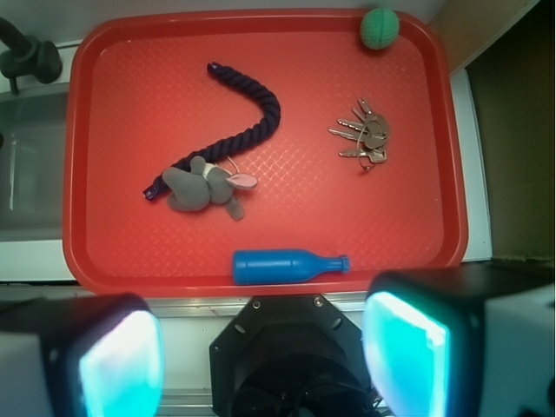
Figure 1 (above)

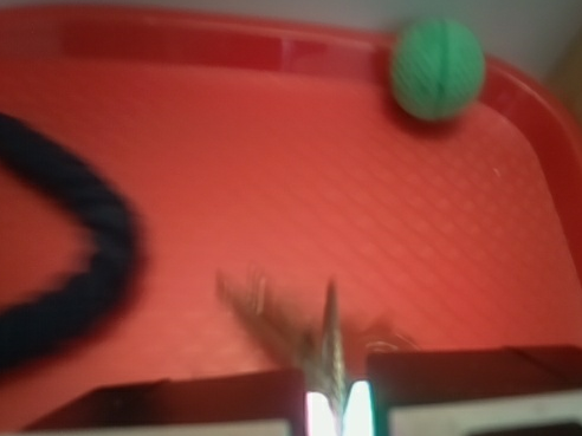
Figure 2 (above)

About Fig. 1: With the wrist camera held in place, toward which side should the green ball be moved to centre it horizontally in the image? Left
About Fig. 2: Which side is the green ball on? Right
